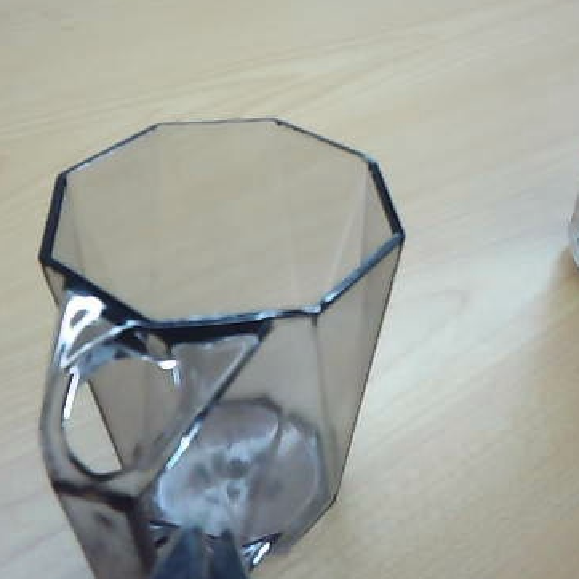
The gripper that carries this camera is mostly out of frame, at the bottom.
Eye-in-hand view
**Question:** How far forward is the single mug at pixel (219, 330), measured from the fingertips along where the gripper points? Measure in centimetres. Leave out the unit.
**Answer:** 4.6

